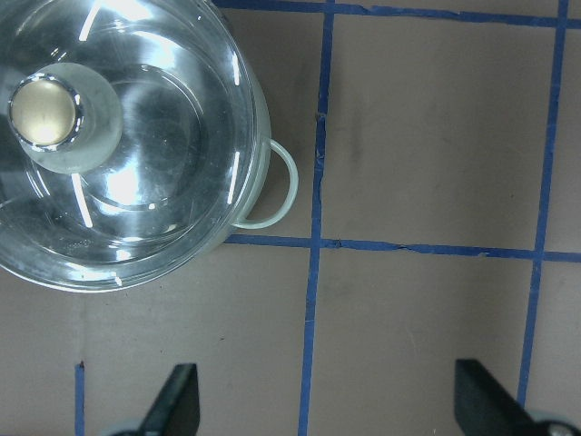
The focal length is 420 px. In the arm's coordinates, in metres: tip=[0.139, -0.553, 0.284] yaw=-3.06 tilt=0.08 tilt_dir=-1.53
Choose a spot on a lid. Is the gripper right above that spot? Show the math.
Lid: pixel (155, 173)
Where the gripper would land: (304, 265)
Offset right in the picture ~ -0.135 m
Offset up in the picture ~ 0.096 m
Picture right, in the arm's axes = (cos(yaw), sin(yaw)) = (cos(-3.06), sin(-3.06)) = (-0.997, -0.082)
Picture up, in the arm's axes = (-sin(yaw), cos(yaw)) = (0.082, -0.997)
Move = offset right * picture right + offset up * picture up = -0.135 * (-0.997, -0.082) + 0.096 * (0.082, -0.997) = (0.142, -0.085) m
Goal = tip + move = (0.139, -0.553) + (0.142, -0.085) = (0.281, -0.638) m
Length of the move = sqrt(0.142**2 + (-0.085)**2) = 0.165 m
Lined up (within 0.02 m)? 0.165 >= 0.02, so no
